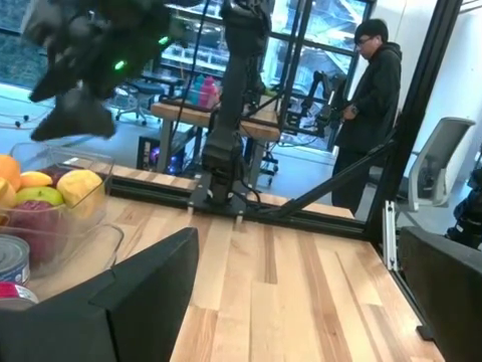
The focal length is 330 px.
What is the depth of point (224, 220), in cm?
69.8
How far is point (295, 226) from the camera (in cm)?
73.6
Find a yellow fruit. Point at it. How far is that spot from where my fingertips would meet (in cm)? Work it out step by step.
Where the fingertips would meet: at (304, 241), depth ~ 11.0 cm
Yellow fruit: at (81, 187), depth ~ 52.8 cm
Forward = object depth - fingertip depth = 52.8 - 11.0 = 41.8 cm
Right of the fingertips ~ -32.4 cm
Down from the fingertips ~ -1.4 cm
Total distance = sqrt(forward**2 + right**2 + down**2) = sqrt(41.8**2 + (-32.4)**2 + (-1.4)**2) = 52.9 cm
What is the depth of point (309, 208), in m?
0.854
